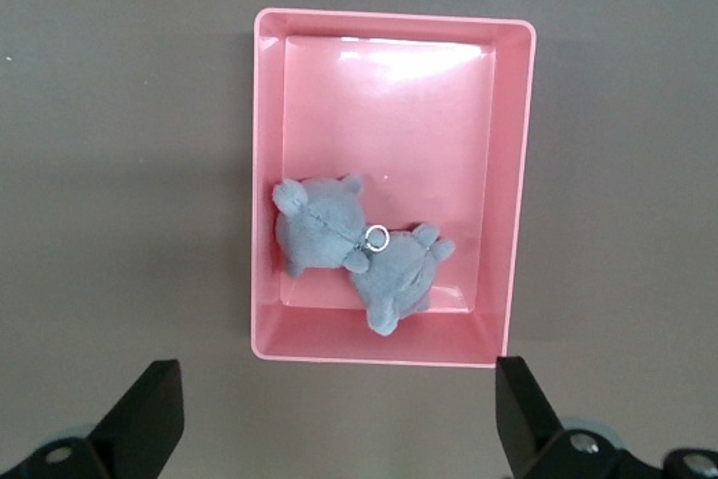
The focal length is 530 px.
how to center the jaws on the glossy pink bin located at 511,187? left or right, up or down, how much right 14.3 cm, up 0.8 cm
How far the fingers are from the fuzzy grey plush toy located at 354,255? 36.2 cm
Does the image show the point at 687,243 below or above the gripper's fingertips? above
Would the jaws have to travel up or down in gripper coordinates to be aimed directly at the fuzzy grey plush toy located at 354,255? down
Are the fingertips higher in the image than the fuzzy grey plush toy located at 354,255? no
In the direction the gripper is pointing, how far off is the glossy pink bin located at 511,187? 33.9 cm
